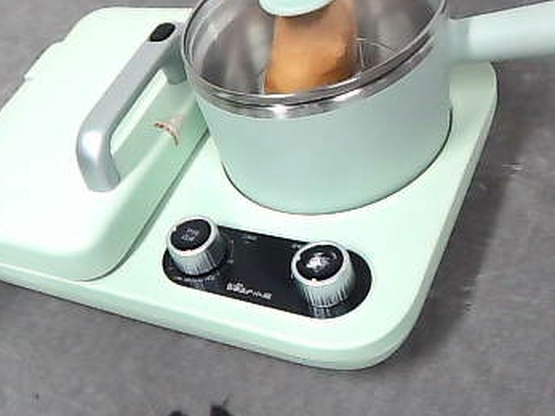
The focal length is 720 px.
Prompt: Compared to 1cm, is the knob at (199, 247) wider? Write 1 for yes and 0 for no.
Response: 1

Prompt: What distance separates the knob at (199, 247) from the camera? [centimeters]
Response: 43.6cm

